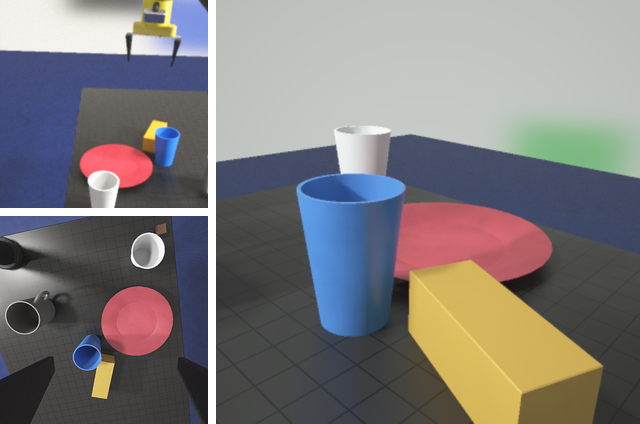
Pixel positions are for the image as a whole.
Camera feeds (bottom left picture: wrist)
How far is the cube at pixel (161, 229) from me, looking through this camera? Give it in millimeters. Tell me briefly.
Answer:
It's about 427 millimeters away.
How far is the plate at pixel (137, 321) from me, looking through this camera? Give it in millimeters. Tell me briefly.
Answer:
It's about 518 millimeters away.
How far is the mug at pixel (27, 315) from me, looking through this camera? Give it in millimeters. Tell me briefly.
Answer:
It's about 520 millimeters away.
